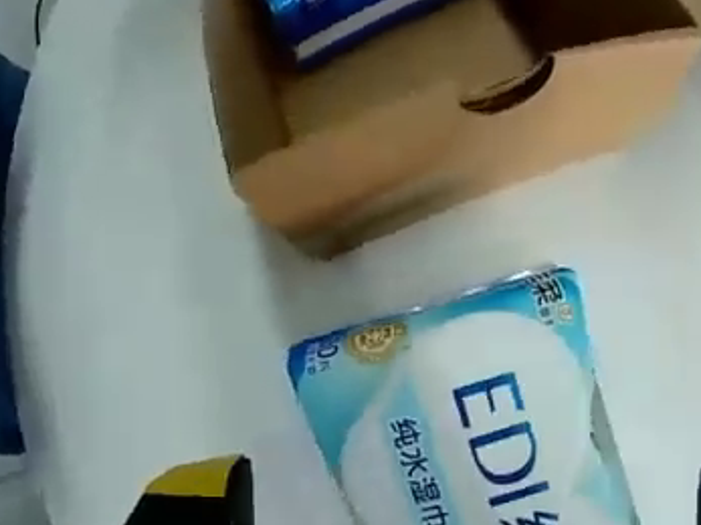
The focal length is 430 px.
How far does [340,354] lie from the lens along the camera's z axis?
0.128 m

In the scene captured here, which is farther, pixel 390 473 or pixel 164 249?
pixel 164 249

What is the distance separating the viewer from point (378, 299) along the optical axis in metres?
0.185

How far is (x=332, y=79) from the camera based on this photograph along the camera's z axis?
0.687ft

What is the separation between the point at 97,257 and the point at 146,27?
0.181 metres

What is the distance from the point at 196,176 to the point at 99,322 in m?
0.103

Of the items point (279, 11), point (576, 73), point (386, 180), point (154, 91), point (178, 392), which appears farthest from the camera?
point (154, 91)

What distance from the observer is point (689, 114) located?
167mm

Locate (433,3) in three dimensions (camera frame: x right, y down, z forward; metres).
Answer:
(0.037, -0.142, 0.199)

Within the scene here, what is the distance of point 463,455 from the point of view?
0.343 ft

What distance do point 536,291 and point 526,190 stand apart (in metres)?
0.079

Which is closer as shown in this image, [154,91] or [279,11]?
[279,11]

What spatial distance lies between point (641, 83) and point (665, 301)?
0.340ft

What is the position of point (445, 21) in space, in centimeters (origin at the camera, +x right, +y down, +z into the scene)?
(4.5, -13.3, 20.3)

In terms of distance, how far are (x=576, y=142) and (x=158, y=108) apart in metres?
0.242

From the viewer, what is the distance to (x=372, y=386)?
0.387 ft

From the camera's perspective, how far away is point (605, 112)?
126mm

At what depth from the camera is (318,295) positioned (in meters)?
0.191

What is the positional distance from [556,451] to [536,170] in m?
0.121

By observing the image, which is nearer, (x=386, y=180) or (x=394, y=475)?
(x=394, y=475)

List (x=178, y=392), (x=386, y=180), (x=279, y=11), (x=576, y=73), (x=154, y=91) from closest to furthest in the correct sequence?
(x=576, y=73) < (x=386, y=180) < (x=279, y=11) < (x=178, y=392) < (x=154, y=91)

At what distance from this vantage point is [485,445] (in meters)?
0.104

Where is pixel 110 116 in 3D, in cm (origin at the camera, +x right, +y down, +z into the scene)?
(-17.7, -10.2, 25.6)
